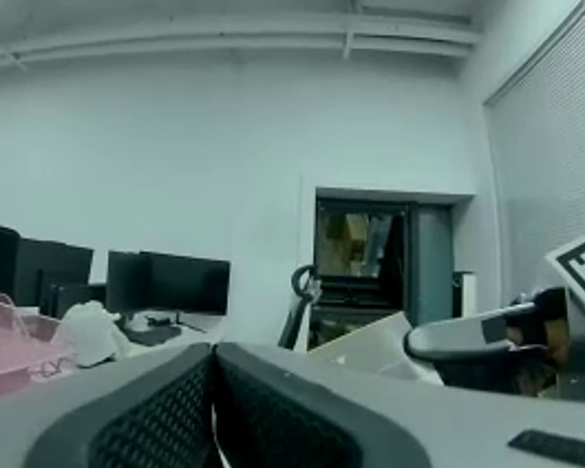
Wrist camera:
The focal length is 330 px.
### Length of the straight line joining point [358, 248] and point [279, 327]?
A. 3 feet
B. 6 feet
A.

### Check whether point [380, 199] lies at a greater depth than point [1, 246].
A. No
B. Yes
B.

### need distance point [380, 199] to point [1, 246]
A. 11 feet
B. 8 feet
B.

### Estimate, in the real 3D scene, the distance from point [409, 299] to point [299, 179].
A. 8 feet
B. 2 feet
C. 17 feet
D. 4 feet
D.

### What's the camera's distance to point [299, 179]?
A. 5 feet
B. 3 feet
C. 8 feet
C.

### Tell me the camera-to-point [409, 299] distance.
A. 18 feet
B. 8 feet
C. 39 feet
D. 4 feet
B.

